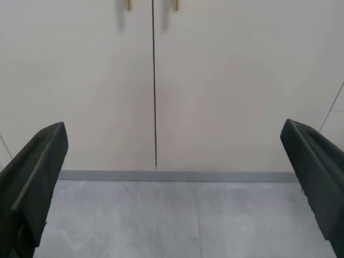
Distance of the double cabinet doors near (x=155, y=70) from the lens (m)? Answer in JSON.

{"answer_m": 0.634}

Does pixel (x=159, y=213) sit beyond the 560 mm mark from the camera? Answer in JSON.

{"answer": true}

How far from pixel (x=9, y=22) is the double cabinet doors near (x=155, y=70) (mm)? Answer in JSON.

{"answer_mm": 302}

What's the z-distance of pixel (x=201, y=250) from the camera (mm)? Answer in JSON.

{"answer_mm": 792}

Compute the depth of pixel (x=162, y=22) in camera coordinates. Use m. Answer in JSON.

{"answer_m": 0.565}

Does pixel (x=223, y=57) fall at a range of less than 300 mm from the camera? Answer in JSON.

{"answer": false}

